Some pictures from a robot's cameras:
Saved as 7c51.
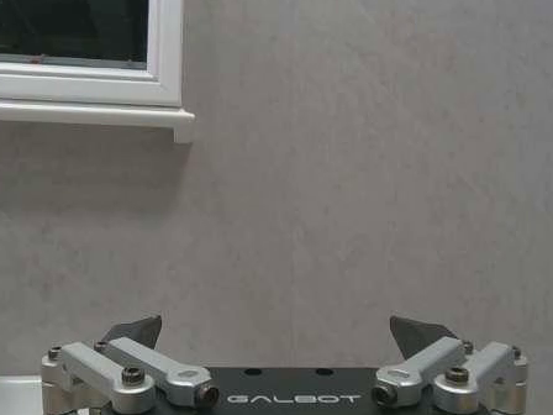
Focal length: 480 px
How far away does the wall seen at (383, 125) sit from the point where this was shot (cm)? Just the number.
80.7

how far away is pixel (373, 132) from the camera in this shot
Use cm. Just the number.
80.4

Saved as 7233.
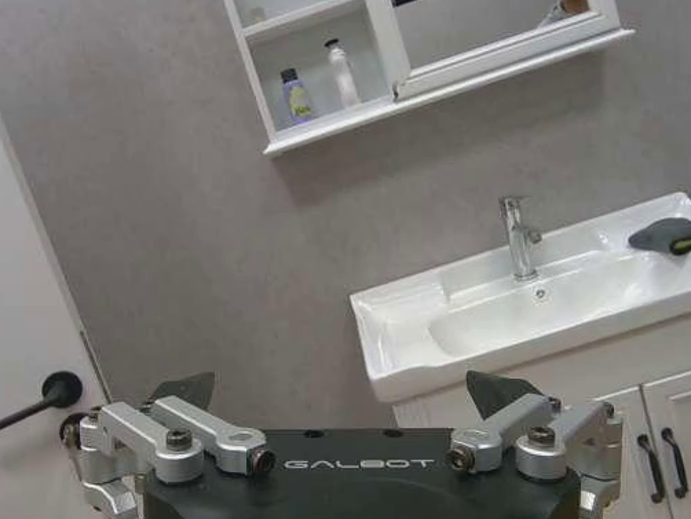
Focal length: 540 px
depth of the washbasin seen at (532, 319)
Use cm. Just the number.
87.6

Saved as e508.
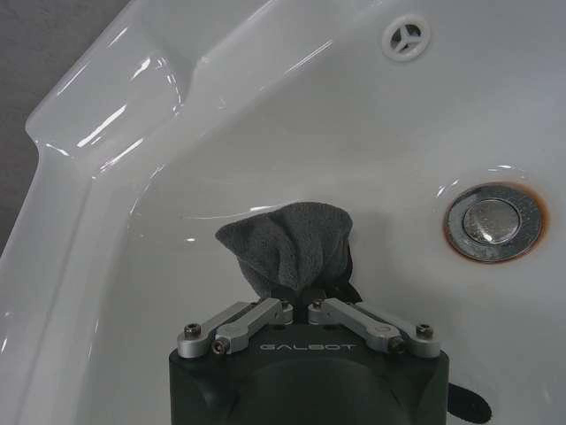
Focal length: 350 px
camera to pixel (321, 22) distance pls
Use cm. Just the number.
23.9

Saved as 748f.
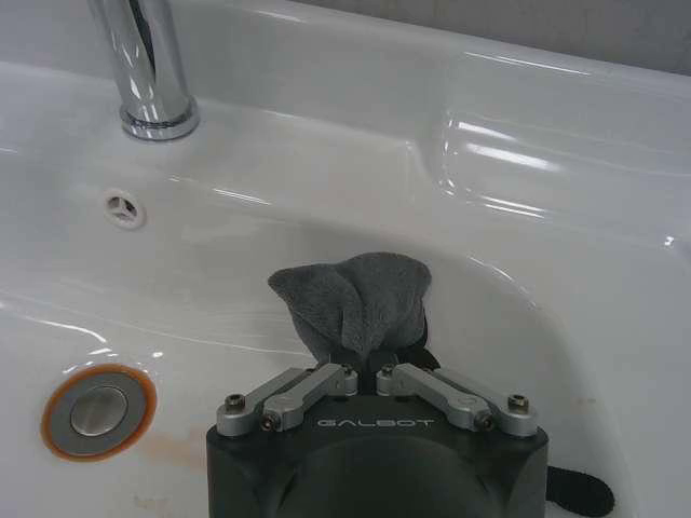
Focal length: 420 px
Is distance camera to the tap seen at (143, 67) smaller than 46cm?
Yes.

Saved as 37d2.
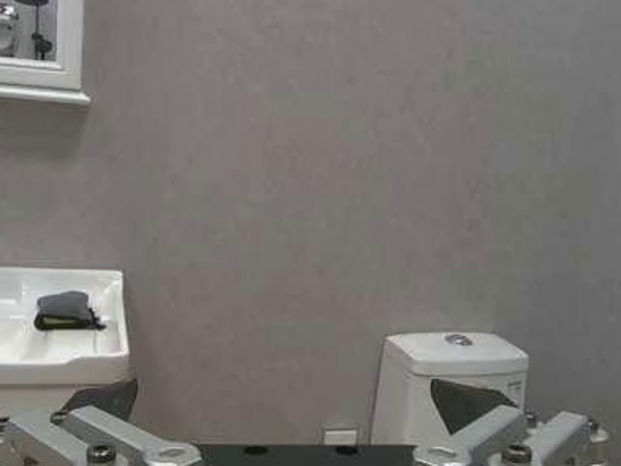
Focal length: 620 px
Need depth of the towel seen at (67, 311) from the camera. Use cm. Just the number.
96.5

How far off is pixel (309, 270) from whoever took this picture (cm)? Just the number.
123.9

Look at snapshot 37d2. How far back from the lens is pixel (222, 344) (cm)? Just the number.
122.4

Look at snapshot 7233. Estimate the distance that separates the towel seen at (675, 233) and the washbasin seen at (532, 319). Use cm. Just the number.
26.1

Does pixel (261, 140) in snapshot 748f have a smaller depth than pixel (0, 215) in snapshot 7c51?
Yes.

